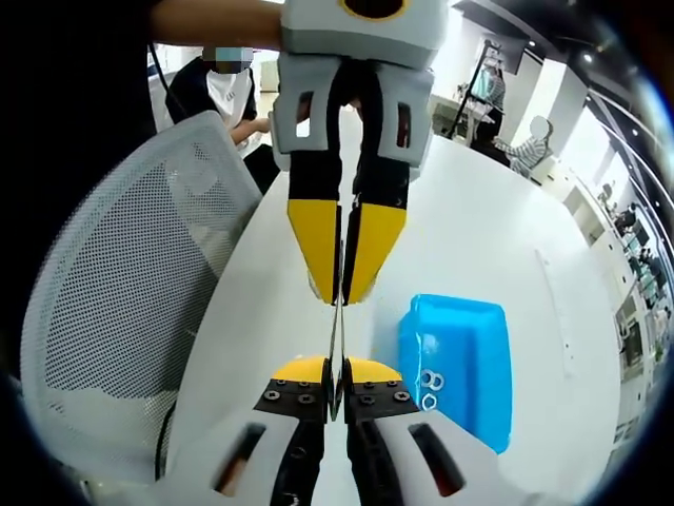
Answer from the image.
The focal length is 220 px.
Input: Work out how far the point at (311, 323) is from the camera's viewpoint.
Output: ~22.2 centimetres
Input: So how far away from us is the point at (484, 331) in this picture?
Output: ~21.2 centimetres
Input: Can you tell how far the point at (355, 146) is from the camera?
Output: ~46.3 centimetres
